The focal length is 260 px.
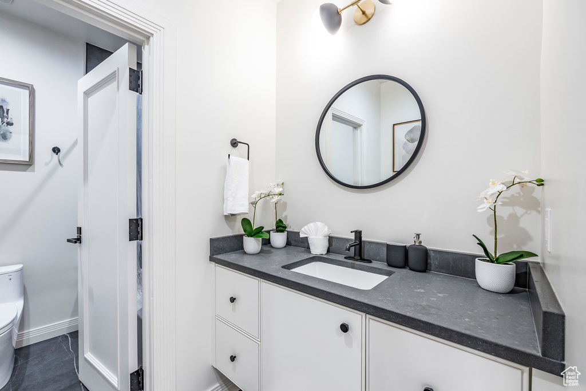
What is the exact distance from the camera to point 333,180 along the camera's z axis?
1.61m

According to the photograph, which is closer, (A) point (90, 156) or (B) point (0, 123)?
(A) point (90, 156)

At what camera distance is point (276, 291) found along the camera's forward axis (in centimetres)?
115

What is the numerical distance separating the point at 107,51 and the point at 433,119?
9.61ft

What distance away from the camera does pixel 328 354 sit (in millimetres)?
964

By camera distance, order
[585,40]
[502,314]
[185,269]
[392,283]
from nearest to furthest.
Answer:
[585,40]
[502,314]
[392,283]
[185,269]

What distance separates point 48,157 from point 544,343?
3.06m

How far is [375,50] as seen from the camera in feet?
4.72

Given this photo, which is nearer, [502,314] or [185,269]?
[502,314]

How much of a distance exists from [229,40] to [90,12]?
2.30 feet

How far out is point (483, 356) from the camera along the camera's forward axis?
2.18ft

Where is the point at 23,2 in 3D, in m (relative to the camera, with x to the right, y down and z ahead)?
(-1.88, -1.35, 1.83)

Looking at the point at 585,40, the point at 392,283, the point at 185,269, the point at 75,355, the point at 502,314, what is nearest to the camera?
the point at 585,40

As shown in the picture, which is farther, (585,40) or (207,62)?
(207,62)

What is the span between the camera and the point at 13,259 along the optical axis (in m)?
1.99

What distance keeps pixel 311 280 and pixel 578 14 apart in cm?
101

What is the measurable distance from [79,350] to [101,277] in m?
0.59

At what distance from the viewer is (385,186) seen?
4.58 ft

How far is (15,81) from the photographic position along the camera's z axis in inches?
78.7

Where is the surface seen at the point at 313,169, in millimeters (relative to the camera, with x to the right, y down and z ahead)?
(136, -171, 1708)

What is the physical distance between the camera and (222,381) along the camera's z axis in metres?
1.57

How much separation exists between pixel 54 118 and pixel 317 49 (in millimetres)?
2209

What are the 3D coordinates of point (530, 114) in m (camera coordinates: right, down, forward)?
(0.91, -0.31, 1.01)
